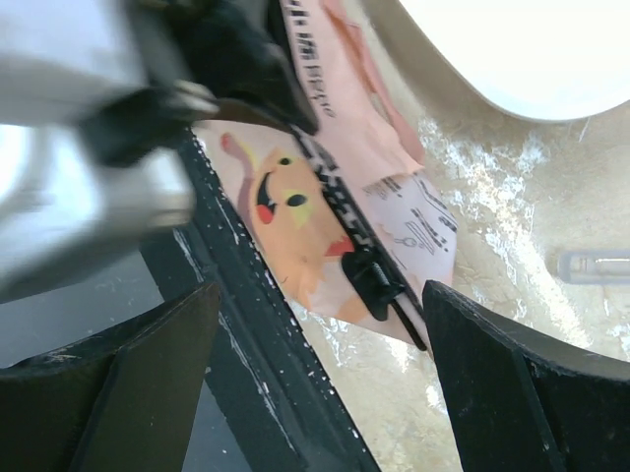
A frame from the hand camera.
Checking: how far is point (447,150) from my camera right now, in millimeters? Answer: The camera is 313 mm from point (447,150).
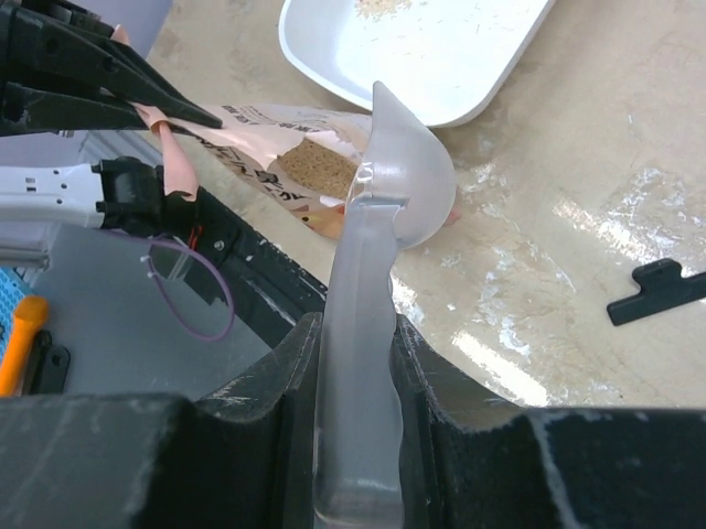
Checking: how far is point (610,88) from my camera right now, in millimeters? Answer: The camera is 424 mm from point (610,88).
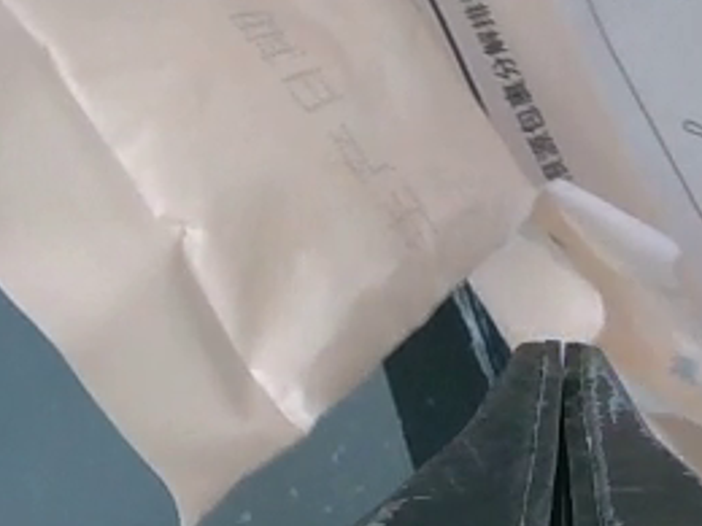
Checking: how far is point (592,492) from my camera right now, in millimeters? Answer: The camera is 89 mm from point (592,492).
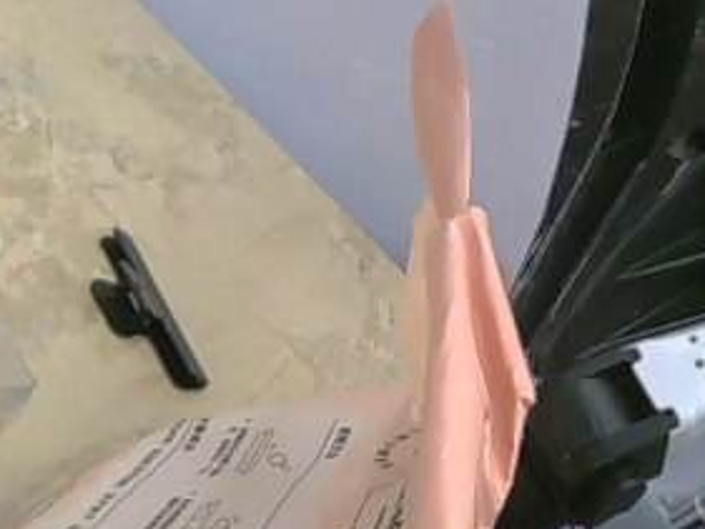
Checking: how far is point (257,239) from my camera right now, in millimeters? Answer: The camera is 696 mm from point (257,239).
